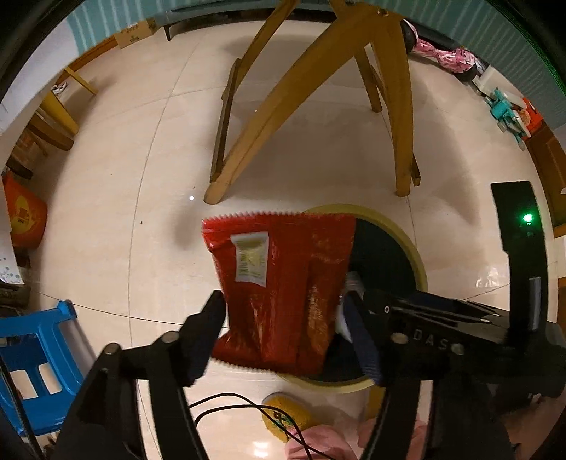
The distance between the lens and the point at [367, 362] is 8 cm.
Of the two, the wooden leg seen at [283, 103] and the point at [200, 218], the one nearest the camera is the wooden leg seen at [283, 103].
In terms of distance to the camera, between the pale tiled floor seen at [106, 198] and the point at [133, 99] the larger belongs to the point at [133, 99].
In this photo, of the point at [212, 415] and the point at [344, 71], the one closer to the camera is the point at [212, 415].
Measured point to point, the point at [218, 142] and the pale tiled floor seen at [106, 198] are 46 cm apart.
Along the camera's viewing axis, the point at [218, 142] is 39 cm out.
Looking through the camera, the point at [352, 409] is about 41 cm away.
